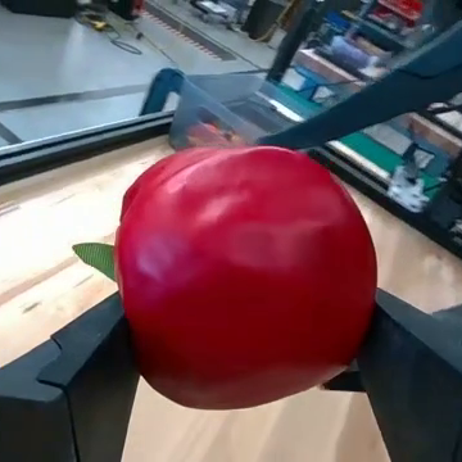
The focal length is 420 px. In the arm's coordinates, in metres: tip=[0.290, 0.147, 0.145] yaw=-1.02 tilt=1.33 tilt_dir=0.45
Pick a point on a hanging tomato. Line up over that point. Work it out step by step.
Hanging tomato: pixel (244, 277)
Where the gripper would land: (247, 306)
Error right in the picture ≈ -0.013 m
Error up in the picture ≈ -0.019 m, ignoring height (the point only appears above the landing spot because of the viewpoint)
Picture right, in the arm's axes = (cos(yaw), sin(yaw)) = (cos(-1.02), sin(-1.02)) = (0.523, -0.852)
Picture up, in the arm's axes = (-sin(yaw), cos(yaw)) = (0.852, 0.523)
Move = error right × picture right + error up × picture up = -0.013 × (0.523, -0.852) + (-0.019) × (0.852, 0.523) = (-0.023, 0.001) m
Target = tip + move = (0.290, 0.147) + (-0.023, 0.001) = (0.267, 0.148) m
Distance to move = √((-0.023)² + 0.001²) = 0.023 m
Lined up to begin with (within 0.02 m)? 0.023 ≥ 0.02, so no
